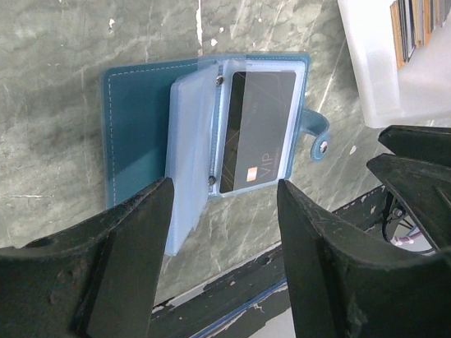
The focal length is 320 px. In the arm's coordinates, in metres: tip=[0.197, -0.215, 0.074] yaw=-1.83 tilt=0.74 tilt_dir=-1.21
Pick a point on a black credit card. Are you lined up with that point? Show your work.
Black credit card: pixel (259, 128)
Spot straight below the gripper: (194, 152)
Offset right in the image ≈ 0.059 m
Offset up in the image ≈ -0.006 m (as if seen from straight overhead; perspective puts the point's pixel above the landing spot)
Image right, in the arm's axes = (cos(yaw), sin(yaw)) = (cos(-1.83), sin(-1.83)) = (-0.256, -0.967)
Image up, in the arm's axes = (-sin(yaw), cos(yaw)) = (0.967, -0.256)
Move = offset right × image right + offset up × image up = 0.059 × (-0.256, -0.967) + (-0.006) × (0.967, -0.256) = (-0.021, -0.056) m
Goal = tip + move = (0.197, -0.215) + (-0.021, -0.056) = (0.176, -0.271) m
Distance to move = √((-0.021)² + (-0.056)²) = 0.060 m
Lined up (within 0.02 m)? 0.060 ≥ 0.02, so no
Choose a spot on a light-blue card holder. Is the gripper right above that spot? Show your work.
Light-blue card holder: pixel (135, 112)
Spot straight below the gripper: (194, 152)
Offset right in the image ≈ -0.022 m
Offset up in the image ≈ 0.022 m
Image right, in the arm's axes = (cos(yaw), sin(yaw)) = (cos(-1.83), sin(-1.83)) = (-0.256, -0.967)
Image up, in the arm's axes = (-sin(yaw), cos(yaw)) = (0.967, -0.256)
Move = offset right × image right + offset up × image up = -0.022 × (-0.256, -0.967) + 0.022 × (0.967, -0.256) = (0.027, 0.016) m
Goal = tip + move = (0.197, -0.215) + (0.027, 0.016) = (0.224, -0.199) m
Distance to move = √(0.027² + 0.016²) = 0.031 m
Lined up (within 0.02 m)? 0.031 ≥ 0.02, so no
